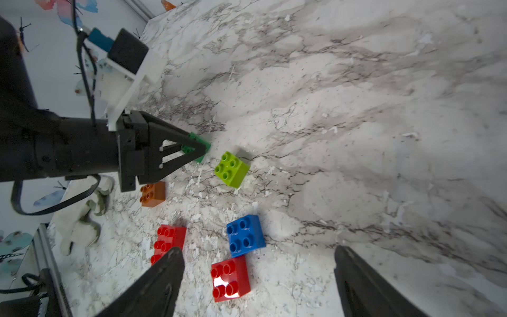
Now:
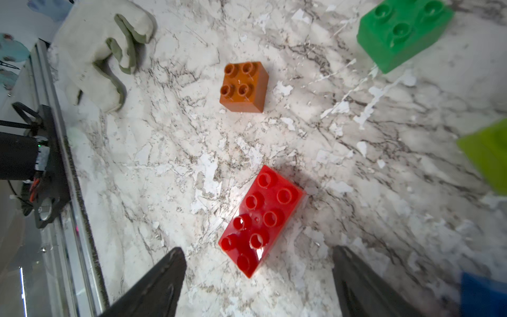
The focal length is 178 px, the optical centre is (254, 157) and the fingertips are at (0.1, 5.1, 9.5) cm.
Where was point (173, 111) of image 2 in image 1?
[127, 223]
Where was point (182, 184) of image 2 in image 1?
[135, 263]
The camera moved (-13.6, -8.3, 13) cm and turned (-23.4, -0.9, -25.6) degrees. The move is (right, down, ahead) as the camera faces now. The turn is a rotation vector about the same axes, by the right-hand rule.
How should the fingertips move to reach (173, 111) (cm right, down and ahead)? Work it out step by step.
In image 1: (127, 223)
Lens distortion: small
Corrected for the turn = (127, 223) rotated by (23.4, 0.9, 25.6) degrees = (131, 90)
Shift in x = 131 - 173 = -42 px
Pixels from centre = 131 - 254 = -123 px
Depth = (focal length * move right - pixels from centre * move ahead) / shift = (178 * (-13.6) - (-123) * 13) / (-42) = (-2420.8 - (-1599)) / (-42) = -821.8 / (-42) = 19.6 cm
Right of the camera ≈ -8.9 cm
Down from the camera ≈ -4.7 cm
From the fingertips = (right, down, depth) - fingertips = (-8.9, -4.7, 19.6) - (0.1, 5.1, 9.5) = (-9.0, -9.8, 10.1) cm
Between the fingers? no
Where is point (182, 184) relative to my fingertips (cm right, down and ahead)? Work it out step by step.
In image 1: (135, 263)
Lens distortion: small, but non-square pixels can throw off triangulation
Depth by eye ≈ 17.5 cm
Right of the camera ≈ -7.2 cm
Down from the camera ≈ 2.5 cm
From the fingertips = (right, down, depth) - fingertips = (-7.2, 2.5, 17.5) - (0.1, 5.1, 9.5) = (-7.3, -2.6, 8.0) cm
Between the fingers? no
